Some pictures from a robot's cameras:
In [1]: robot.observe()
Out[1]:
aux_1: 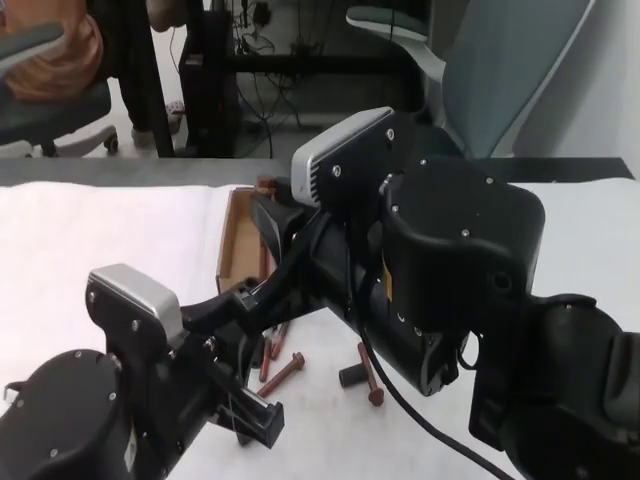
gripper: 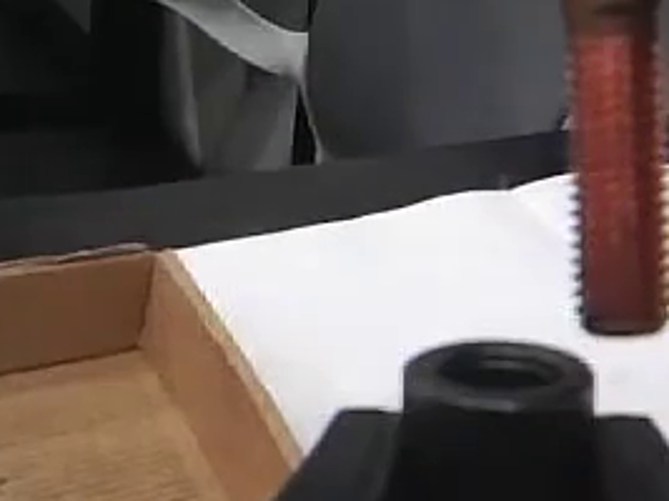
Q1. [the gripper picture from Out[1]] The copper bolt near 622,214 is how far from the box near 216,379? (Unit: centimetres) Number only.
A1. 31.7

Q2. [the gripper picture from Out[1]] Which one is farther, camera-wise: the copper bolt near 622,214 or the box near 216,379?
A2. box

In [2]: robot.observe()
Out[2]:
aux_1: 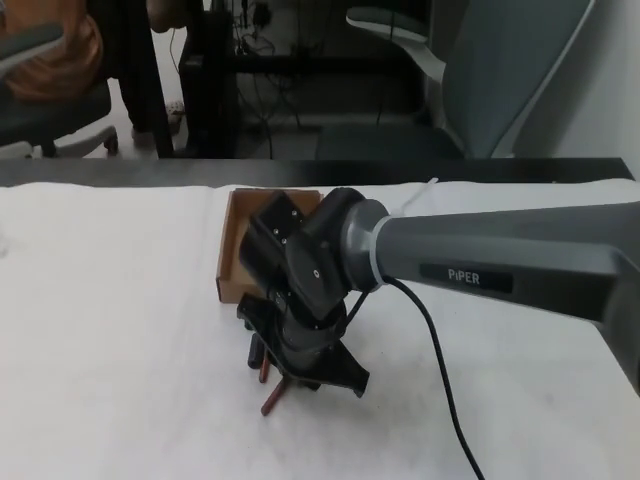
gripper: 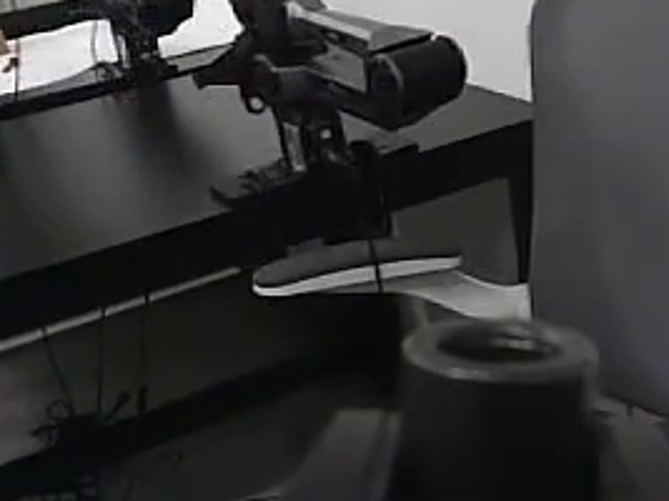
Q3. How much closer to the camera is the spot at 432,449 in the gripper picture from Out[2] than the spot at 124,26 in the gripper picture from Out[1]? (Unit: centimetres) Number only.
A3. 211.7

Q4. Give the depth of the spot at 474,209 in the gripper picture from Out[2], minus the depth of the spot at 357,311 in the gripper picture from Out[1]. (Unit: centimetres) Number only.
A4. 114.9

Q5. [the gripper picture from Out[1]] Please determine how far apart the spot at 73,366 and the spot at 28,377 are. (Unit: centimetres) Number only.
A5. 1.6

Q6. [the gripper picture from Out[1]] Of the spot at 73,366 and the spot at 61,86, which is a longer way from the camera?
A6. spot at 61,86

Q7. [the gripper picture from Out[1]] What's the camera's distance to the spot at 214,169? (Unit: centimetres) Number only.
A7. 204.5

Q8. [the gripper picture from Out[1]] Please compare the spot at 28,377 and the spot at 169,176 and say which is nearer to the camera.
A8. spot at 28,377

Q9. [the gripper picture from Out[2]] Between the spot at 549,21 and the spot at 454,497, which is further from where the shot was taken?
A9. spot at 549,21

